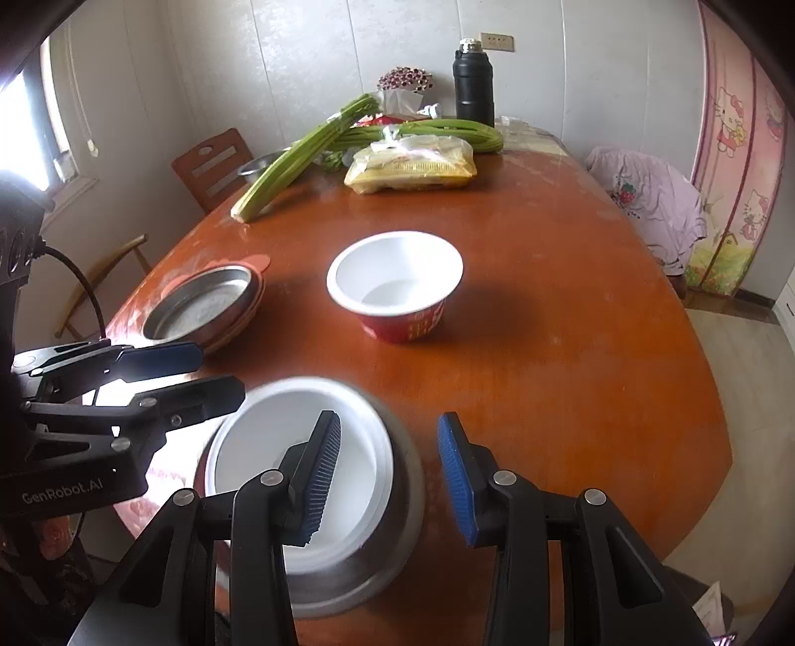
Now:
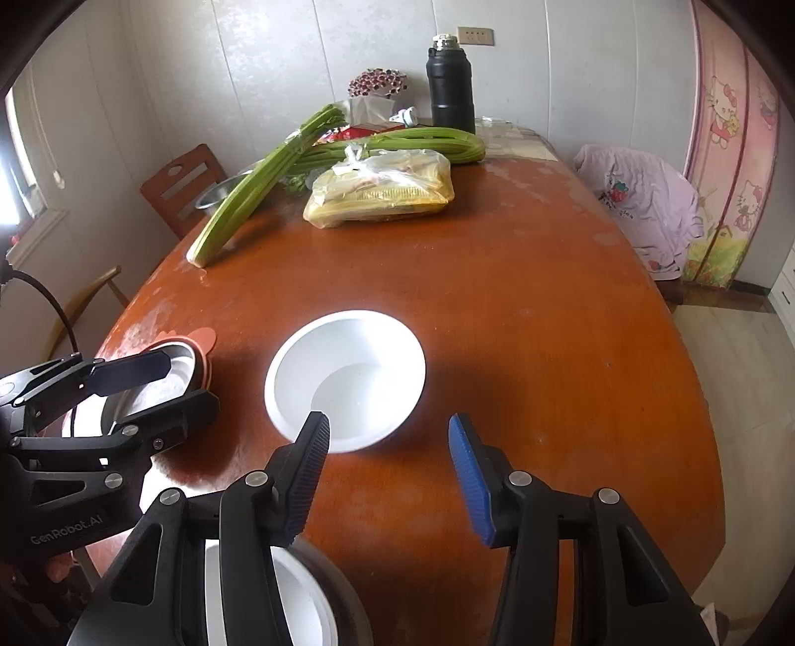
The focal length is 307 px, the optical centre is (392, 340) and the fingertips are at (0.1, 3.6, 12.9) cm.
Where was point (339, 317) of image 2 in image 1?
[390, 235]
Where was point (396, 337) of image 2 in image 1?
[437, 250]
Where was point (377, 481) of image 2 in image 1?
[418, 365]
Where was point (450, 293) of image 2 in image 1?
[474, 241]
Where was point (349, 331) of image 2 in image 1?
[397, 248]
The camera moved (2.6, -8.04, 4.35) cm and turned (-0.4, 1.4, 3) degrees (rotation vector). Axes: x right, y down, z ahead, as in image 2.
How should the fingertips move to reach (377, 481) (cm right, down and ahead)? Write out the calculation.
Match in image 1: (418, 365)
Lens distortion: too large to triangulate
Depth by eye ≈ 19.7 cm
Right of the camera ≈ -1.0 cm
Down from the camera ≈ 9.8 cm
From the fingertips = (right, down, depth) - fingertips = (-1.0, 9.8, 19.7) - (0.1, 3.6, 12.9) = (-1.1, 6.2, 6.8) cm
Is that point where the fingertips would close? no
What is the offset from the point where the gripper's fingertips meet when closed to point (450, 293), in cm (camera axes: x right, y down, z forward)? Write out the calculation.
Match in image 1: (474, 241)
Lens distortion: too large to triangulate
Depth by eye ≈ 30.4 cm
Right of the camera ≈ 5.9 cm
Down from the camera ≈ -4.7 cm
From the fingertips = (right, down, depth) - fingertips = (5.9, -4.7, 30.4) - (0.1, 3.6, 12.9) = (5.8, -8.3, 17.5) cm
Is that point where the fingertips would close? no
